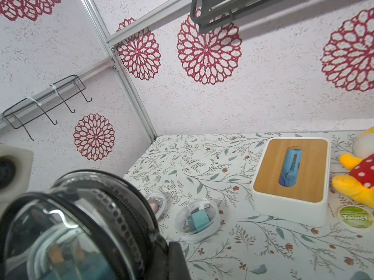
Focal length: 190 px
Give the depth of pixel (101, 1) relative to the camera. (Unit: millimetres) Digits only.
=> 665
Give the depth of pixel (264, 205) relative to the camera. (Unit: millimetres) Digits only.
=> 403
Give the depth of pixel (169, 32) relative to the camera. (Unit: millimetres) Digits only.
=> 624
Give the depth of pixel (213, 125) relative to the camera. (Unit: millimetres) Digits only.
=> 758
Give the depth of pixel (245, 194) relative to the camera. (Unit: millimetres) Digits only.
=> 479
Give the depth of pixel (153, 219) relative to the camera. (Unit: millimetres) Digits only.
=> 91
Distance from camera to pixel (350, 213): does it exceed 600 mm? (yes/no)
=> No
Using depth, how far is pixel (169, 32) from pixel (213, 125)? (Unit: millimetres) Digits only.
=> 342
